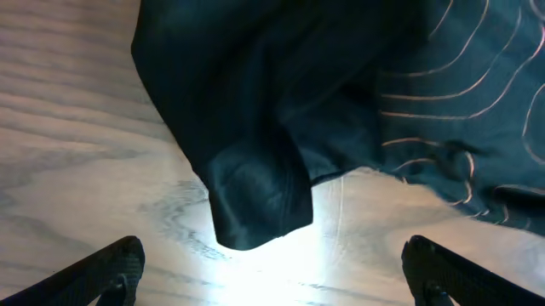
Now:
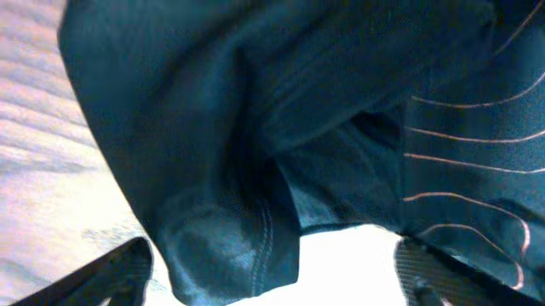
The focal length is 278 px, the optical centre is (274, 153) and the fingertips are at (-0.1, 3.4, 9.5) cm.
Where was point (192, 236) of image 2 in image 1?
[236, 183]
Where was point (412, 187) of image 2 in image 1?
[387, 136]
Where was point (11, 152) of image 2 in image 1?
[80, 147]
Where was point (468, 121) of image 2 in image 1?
[420, 84]
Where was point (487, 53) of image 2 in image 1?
[420, 40]
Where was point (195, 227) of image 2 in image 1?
[238, 174]
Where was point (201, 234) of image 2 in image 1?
[243, 180]
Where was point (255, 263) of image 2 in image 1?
[282, 204]
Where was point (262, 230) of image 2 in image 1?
[286, 177]
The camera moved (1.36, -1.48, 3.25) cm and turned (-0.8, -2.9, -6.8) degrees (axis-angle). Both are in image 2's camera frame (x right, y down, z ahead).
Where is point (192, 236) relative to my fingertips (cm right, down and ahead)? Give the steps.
Same point in image 1: (236, 183)
Lens distortion: small
With the camera's turn undone = (236, 183) rotated by (0.8, 2.9, 6.8) degrees = (247, 175)
Parallax in y = 175 - 236 = -61 px
Pixels from centre = 175 - 153 = 22 px
Depth = (focal length × move down - pixels from centre × move ahead) / parallax = (278 × (-1.48) - 22 × 3.25) / (-61) = (-411.44 - 71.5) / (-61) = -482.94 / (-61) = 7.9 cm
Right of the camera = (x - centre x) × depth / focal length = (192 - 274) × 7.9 / 278 = -2.3 cm
Down from the camera = (y - centre y) × depth / focal length = (236 - 153) × 7.9 / 278 = 2.4 cm
From the fingertips = (right, down, depth) - fingertips = (-2.3, 2.4, 7.9) - (-0.1, 3.4, 9.5) = (-2.2, -1.0, -1.6) cm
Between the fingers? maybe
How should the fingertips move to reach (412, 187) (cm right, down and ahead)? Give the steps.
Same point in image 1: (387, 136)
Lens distortion: small
With the camera's turn undone = (387, 136) rotated by (0.8, 2.9, 6.8) degrees = (405, 146)
Parallax in y = 146 - 187 = -41 px
Pixels from centre = 146 - 153 = -7 px
Depth = (focal length × move down - pixels from centre × move ahead) / parallax = (278 × (-1.48) - (-7) × 3.25) / (-41) = (-411.44 - (-22.75)) / (-41) = -388.69 / (-41) = 9.5 cm
Right of the camera = (x - centre x) × depth / focal length = (412 - 274) × 9.5 / 278 = 4.7 cm
Down from the camera = (y - centre y) × depth / focal length = (187 - 153) × 9.5 / 278 = 1.2 cm
From the fingertips = (right, down, depth) - fingertips = (4.7, 1.2, 9.5) - (-0.1, 3.4, 9.5) = (4.8, -2.2, 0.0) cm
Between the fingers? no
